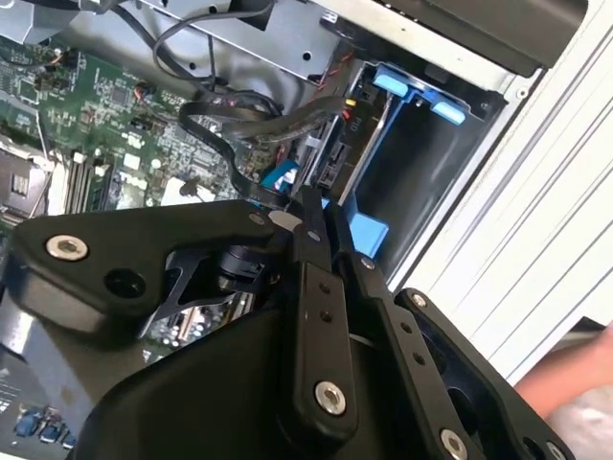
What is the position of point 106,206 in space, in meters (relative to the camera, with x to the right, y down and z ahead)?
(-0.196, -0.022, 0.373)

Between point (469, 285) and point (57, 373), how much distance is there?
1.349 feet

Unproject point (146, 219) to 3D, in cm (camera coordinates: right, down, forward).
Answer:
(-3.7, -0.2, 8.7)

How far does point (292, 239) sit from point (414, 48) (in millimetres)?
107

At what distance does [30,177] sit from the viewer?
36.2 centimetres

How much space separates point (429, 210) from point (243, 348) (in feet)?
0.536

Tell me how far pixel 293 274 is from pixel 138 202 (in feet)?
1.040

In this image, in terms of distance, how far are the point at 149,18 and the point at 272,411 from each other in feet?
1.105

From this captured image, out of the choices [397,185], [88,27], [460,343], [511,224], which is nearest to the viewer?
[460,343]

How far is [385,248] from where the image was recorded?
0.811 feet

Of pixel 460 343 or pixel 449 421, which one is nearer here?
pixel 449 421

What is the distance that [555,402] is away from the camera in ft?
1.877

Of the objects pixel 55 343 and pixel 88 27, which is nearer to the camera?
pixel 55 343

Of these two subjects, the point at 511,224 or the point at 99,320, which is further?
the point at 511,224

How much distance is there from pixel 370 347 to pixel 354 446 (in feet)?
0.096

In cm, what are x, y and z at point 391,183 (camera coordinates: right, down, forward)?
(6.6, -3.4, 28.9)

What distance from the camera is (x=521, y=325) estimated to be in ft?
1.409

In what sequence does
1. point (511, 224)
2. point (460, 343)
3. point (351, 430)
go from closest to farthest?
point (351, 430) → point (460, 343) → point (511, 224)

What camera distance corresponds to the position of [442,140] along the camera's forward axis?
236 mm

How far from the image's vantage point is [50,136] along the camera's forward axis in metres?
0.345

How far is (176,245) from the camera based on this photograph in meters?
0.086

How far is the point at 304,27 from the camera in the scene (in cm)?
22.6

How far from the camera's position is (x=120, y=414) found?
5.5 cm
